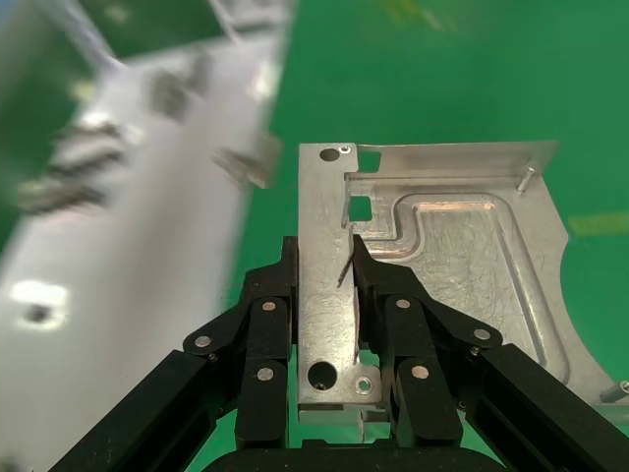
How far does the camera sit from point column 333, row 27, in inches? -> roughly 22.5in
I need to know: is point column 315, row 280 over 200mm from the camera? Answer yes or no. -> no
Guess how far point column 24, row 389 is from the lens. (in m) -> roughly 0.496m
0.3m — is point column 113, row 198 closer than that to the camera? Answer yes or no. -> no
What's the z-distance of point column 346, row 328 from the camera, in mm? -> roughly 137mm
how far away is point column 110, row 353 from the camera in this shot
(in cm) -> roughly 49.8cm
